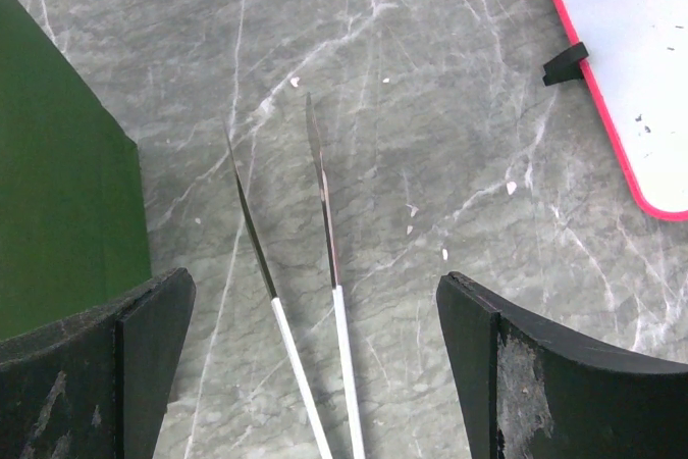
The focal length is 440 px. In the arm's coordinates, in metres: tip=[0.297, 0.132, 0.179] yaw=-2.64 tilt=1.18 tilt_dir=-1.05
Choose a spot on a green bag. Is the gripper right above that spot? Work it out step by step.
Green bag: at (21, 247)
Where the gripper would land: (336, 327)
Offset right in the picture ≈ -0.123 m
Offset up in the picture ≈ 0.019 m
Picture right, in the arm's axes = (cos(yaw), sin(yaw)) = (cos(-2.64), sin(-2.64)) = (-0.877, -0.481)
Picture up, in the arm's axes = (-sin(yaw), cos(yaw)) = (0.481, -0.877)
Move = offset right · picture right + offset up · picture up = -0.123 · (-0.877, -0.481) + 0.019 · (0.481, -0.877) = (0.117, 0.042) m
Goal = tip + move = (0.297, 0.132) + (0.117, 0.042) = (0.414, 0.174) m
Length of the move = √(0.117² + 0.042²) = 0.124 m
Lined up (within 0.02 m)? 0.124 ≥ 0.02, so no
